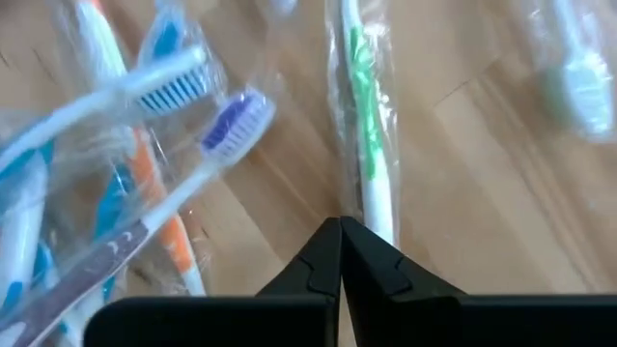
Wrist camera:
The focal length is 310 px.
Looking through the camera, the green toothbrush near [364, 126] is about 0.119 meters away.
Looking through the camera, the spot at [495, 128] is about 0.125 meters away.
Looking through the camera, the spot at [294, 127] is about 0.127 meters away.
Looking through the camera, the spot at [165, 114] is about 0.118 meters away.
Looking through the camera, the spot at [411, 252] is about 0.127 meters away.
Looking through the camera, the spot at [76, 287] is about 0.111 meters away.
